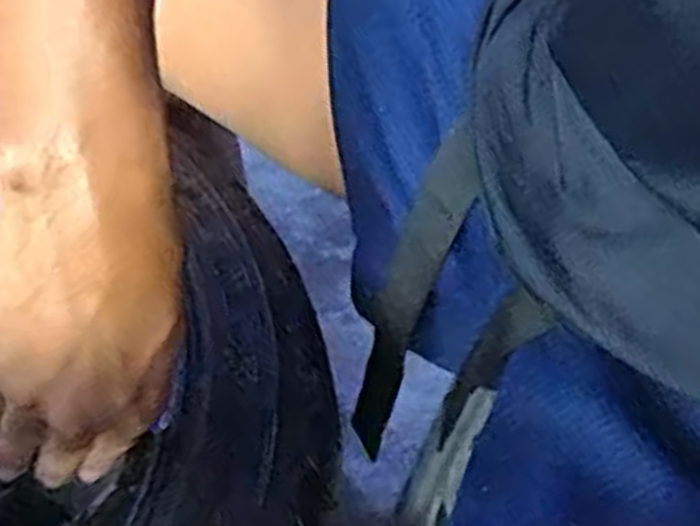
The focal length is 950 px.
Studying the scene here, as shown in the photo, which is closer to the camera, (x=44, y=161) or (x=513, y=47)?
(x=44, y=161)

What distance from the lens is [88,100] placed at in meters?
0.303

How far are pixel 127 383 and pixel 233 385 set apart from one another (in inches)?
3.44

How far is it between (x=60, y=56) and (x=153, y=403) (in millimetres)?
130

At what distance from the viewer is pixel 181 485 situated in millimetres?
391

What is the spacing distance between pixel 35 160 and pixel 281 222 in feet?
2.735

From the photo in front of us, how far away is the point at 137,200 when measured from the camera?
1.028 feet

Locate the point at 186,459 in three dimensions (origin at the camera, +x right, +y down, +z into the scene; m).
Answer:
(-0.069, 0.083, 0.397)

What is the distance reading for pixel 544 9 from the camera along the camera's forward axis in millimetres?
434

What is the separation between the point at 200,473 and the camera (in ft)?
1.300

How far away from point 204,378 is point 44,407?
88 millimetres

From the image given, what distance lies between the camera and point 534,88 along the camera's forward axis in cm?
41.6

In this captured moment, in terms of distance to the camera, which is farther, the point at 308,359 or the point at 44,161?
the point at 308,359

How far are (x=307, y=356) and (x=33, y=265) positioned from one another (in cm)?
17.0

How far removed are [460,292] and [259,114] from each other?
7.07 inches

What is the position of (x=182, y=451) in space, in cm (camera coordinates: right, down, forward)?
(-7.1, 8.0, 39.8)

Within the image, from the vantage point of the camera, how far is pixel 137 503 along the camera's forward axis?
0.383m

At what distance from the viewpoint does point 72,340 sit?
1.085 ft

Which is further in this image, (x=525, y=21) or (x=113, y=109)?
(x=525, y=21)

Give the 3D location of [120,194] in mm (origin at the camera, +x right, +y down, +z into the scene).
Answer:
(-74, -21, 310)

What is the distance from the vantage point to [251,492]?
399 millimetres
